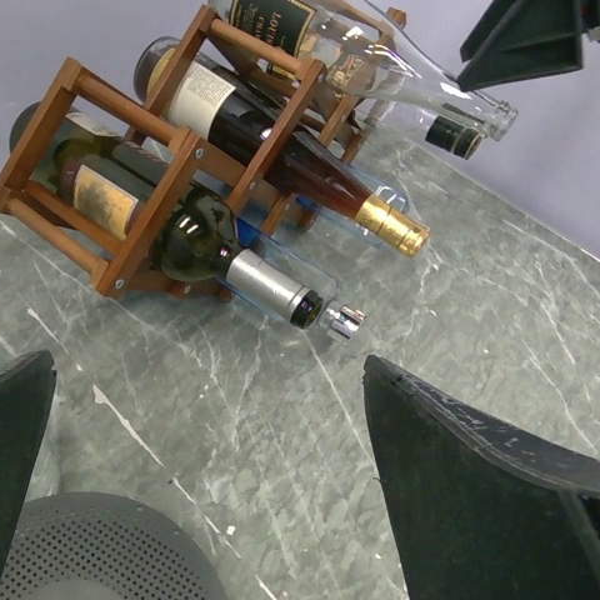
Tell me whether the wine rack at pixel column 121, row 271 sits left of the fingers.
yes

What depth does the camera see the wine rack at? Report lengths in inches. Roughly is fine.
14 in

